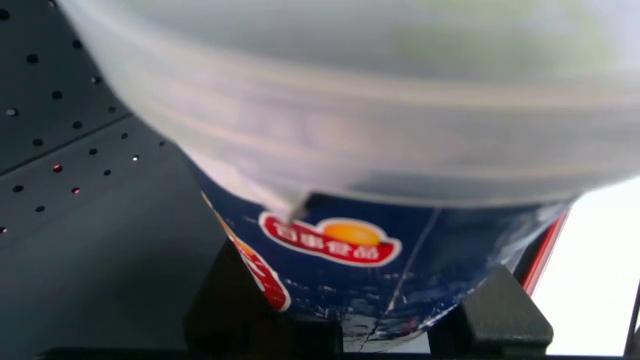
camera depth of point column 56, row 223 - 25 cm.
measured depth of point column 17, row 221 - 23 cm.
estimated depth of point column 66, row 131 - 23 cm.
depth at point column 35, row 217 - 24 cm.
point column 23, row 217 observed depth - 24 cm.
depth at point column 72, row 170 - 25 cm.
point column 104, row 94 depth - 24 cm.
